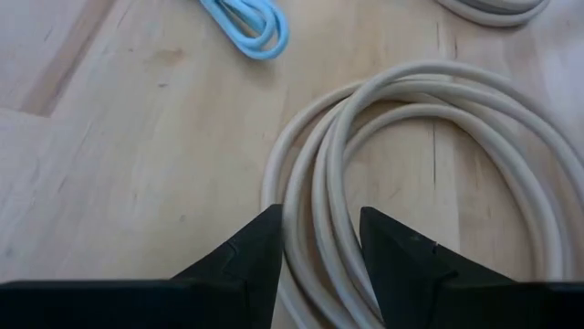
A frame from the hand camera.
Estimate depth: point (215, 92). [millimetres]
Approximately 131mm.

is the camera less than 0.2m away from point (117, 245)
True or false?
true

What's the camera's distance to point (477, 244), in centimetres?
Its depth is about 13.4cm.

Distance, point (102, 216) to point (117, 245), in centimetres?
Just about 1.2cm.

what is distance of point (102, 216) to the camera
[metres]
Close to 0.105m.

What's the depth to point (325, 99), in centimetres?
13.8cm.

